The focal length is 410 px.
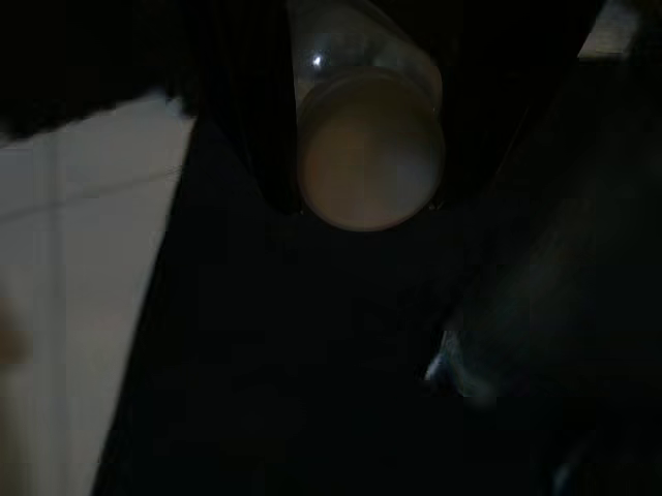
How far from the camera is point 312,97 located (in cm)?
7.8

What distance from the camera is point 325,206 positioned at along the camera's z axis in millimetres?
88

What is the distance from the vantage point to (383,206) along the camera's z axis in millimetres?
87

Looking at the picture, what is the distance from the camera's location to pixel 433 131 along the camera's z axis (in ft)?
0.254

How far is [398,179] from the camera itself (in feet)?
0.268

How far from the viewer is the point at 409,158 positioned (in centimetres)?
7.9

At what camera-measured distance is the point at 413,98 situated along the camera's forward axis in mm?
76

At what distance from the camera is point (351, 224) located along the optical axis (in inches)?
3.65
